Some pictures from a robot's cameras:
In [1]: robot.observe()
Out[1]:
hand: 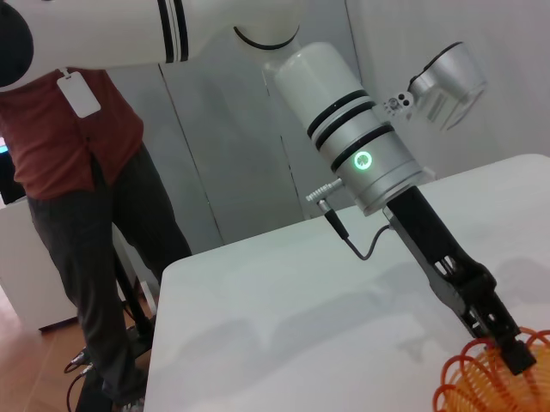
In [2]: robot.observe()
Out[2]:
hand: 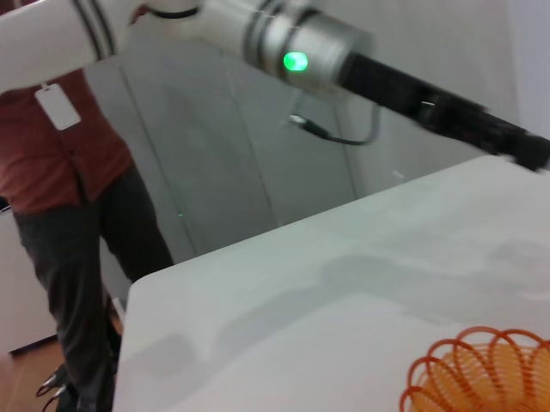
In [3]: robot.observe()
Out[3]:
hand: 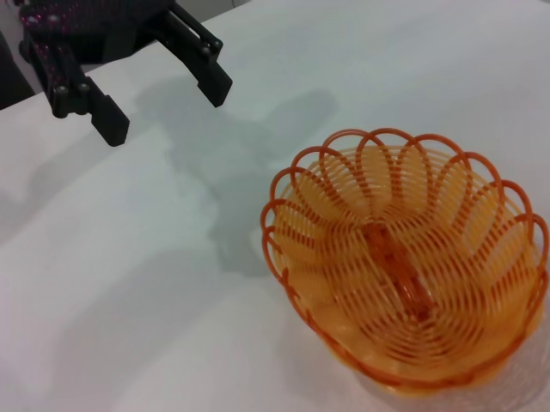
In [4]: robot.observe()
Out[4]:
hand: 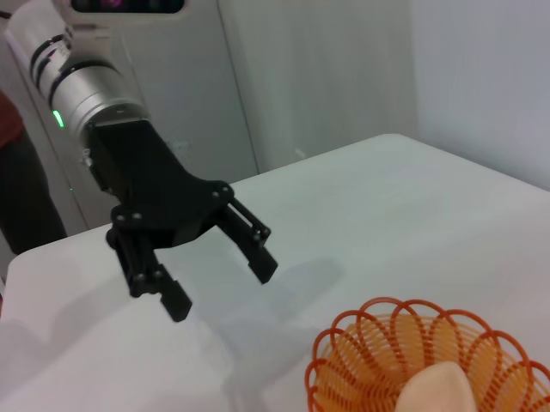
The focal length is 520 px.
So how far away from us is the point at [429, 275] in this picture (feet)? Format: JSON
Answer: {"answer_ft": 1.7}
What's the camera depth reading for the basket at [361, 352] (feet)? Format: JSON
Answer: {"answer_ft": 1.2}
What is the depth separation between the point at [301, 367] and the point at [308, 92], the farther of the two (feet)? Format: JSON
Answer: {"answer_ft": 2.9}
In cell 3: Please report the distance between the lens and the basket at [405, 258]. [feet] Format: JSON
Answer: {"answer_ft": 1.0}
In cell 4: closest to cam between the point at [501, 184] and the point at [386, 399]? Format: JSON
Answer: {"answer": "point at [386, 399]"}
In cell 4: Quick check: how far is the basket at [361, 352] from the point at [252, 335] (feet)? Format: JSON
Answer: {"answer_ft": 0.4}
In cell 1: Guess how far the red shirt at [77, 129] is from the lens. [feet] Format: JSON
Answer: {"answer_ft": 4.0}
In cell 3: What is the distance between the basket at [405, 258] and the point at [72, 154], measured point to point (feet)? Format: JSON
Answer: {"answer_ft": 1.2}
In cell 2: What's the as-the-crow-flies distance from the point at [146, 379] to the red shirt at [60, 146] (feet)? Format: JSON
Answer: {"answer_ft": 2.7}
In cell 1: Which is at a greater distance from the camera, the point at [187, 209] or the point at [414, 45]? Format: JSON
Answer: {"answer": "point at [187, 209]"}
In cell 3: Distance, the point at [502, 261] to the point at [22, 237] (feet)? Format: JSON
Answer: {"answer_ft": 1.2}
